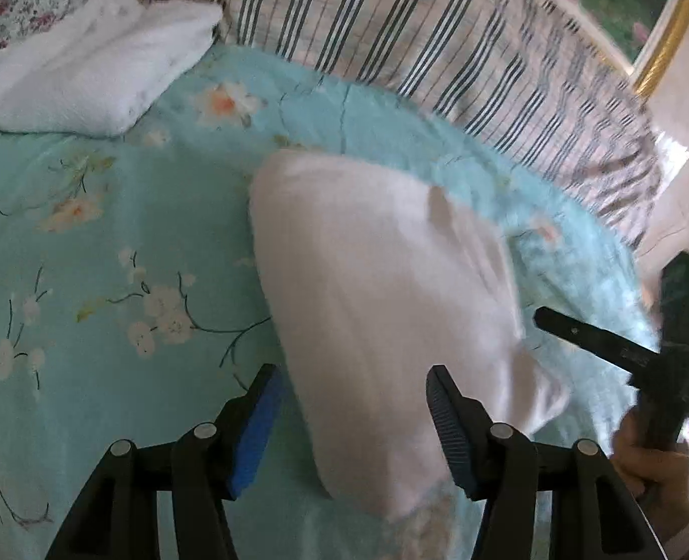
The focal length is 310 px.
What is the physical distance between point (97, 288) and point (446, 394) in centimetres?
23.1

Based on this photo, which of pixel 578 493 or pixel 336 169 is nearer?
pixel 578 493

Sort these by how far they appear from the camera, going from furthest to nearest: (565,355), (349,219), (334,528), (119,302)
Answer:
(565,355)
(349,219)
(119,302)
(334,528)

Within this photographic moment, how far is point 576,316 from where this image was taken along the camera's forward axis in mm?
393

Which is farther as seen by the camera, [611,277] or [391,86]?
[611,277]

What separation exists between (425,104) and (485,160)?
158mm

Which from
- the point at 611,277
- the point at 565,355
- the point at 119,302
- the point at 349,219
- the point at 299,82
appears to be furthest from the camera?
the point at 611,277

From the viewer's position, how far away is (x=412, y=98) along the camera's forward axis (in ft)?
1.662

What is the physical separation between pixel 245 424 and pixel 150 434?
0.117 m

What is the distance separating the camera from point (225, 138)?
12.90 inches

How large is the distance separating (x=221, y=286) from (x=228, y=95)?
308mm

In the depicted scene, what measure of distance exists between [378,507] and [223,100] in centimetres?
46.3

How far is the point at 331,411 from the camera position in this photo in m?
0.146

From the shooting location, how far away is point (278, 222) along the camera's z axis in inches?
8.31

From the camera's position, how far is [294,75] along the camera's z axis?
44.0cm

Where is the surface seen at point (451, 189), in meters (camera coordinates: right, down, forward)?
(0.168, -0.144, 0.459)

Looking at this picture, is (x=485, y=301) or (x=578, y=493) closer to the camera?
(x=578, y=493)

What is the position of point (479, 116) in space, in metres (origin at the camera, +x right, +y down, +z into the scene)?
(0.265, -0.330, 0.518)

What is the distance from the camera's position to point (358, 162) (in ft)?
0.899

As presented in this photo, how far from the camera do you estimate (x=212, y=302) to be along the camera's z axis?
21.0 cm

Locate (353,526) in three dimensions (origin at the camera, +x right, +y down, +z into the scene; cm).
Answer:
(0.4, 15.0, 14.6)

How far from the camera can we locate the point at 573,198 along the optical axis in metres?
0.640

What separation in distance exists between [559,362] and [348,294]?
31.3 cm
